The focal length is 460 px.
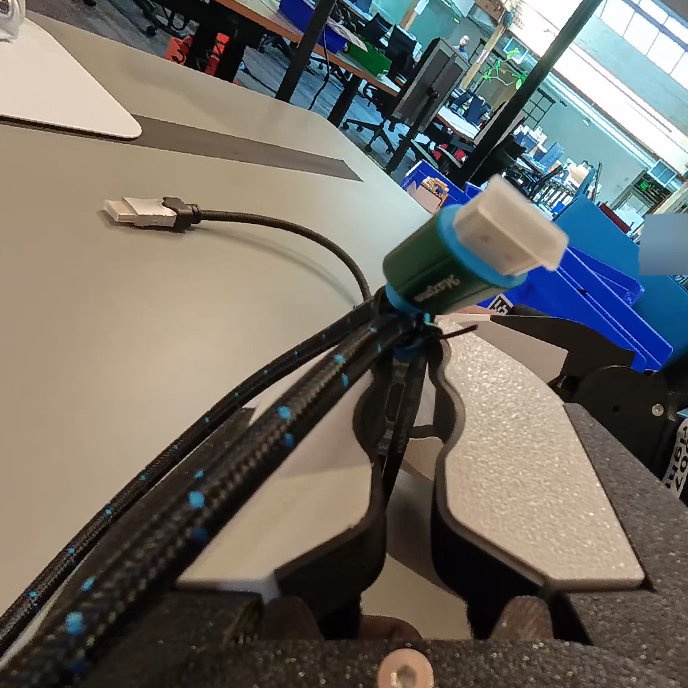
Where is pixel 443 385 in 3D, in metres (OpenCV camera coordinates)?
(0.023, 0.009, 0.098)

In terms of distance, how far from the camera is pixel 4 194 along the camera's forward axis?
0.276 m

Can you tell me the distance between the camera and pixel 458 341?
0.367 ft

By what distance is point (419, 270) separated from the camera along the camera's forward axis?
0.094 metres

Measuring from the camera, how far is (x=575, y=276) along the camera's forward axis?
0.624 m

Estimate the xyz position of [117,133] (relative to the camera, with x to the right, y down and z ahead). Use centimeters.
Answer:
(-16.2, -15.5, 38.1)

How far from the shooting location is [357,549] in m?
0.069

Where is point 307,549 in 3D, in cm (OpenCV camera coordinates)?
(-0.4, 3.0, 6.7)

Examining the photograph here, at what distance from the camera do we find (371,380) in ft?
0.334

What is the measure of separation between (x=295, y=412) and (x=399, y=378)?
49mm

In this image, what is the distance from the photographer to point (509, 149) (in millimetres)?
2169

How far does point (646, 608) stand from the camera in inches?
2.10

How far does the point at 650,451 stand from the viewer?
0.199 m

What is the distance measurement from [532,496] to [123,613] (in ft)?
0.196
